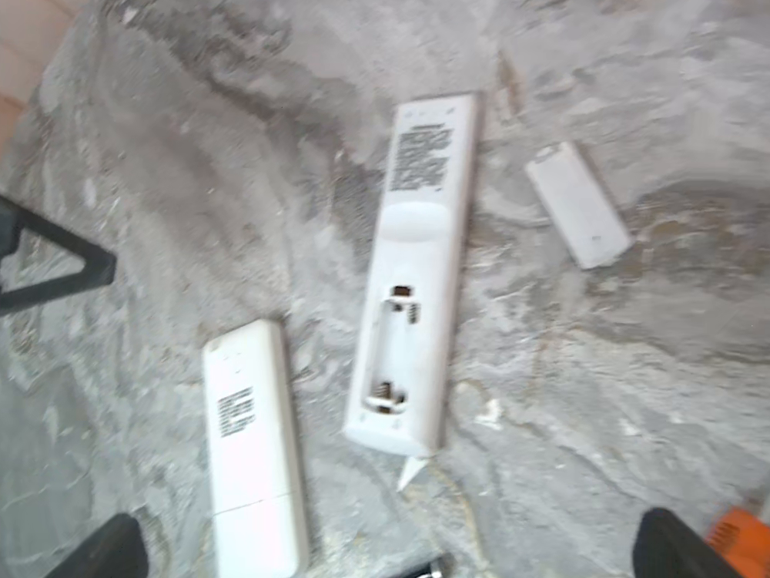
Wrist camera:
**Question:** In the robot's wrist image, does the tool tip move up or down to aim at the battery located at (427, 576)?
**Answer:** Down.

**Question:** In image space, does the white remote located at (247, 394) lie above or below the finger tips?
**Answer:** Above.

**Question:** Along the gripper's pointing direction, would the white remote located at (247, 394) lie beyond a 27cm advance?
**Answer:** No.

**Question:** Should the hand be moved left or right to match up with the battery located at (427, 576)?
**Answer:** Right.

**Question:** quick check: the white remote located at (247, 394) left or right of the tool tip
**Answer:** Left.

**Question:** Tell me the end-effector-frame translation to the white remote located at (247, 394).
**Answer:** Left: 7.7cm, then down: 11.7cm, then forward: 16.8cm.

